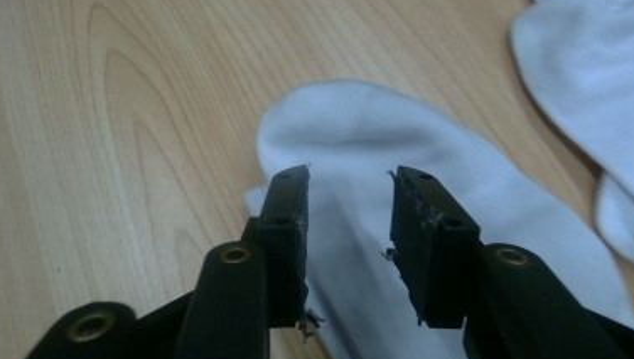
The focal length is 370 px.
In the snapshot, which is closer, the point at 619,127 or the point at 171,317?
the point at 171,317

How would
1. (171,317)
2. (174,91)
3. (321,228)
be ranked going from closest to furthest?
1. (171,317)
2. (321,228)
3. (174,91)

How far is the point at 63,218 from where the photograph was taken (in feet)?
0.435

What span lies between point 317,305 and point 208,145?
7.8 cm

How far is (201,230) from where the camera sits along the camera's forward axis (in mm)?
133

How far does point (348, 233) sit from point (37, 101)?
138 millimetres

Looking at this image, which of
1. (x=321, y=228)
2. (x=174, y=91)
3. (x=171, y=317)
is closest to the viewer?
(x=171, y=317)

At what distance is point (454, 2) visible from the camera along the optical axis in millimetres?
174

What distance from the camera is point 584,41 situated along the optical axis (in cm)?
14.3

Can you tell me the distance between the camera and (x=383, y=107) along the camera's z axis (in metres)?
0.119

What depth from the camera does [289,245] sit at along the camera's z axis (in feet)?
0.240

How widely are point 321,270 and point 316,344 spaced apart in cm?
2.6

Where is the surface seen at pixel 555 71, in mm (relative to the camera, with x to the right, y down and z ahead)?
(96, -43, 147)

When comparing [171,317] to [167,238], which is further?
[167,238]

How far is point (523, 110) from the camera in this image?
0.155 meters

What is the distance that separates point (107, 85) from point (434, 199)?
0.464 feet

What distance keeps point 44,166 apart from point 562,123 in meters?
0.203

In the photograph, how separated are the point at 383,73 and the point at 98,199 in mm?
125

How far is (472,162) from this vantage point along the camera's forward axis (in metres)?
0.123

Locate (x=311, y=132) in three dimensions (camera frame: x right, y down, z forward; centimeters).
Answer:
(-0.2, -1.5, 12.1)

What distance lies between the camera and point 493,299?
0.203 feet

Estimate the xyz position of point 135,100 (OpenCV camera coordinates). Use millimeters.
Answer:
(-75, -33, 150)

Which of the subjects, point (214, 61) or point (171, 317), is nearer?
point (171, 317)
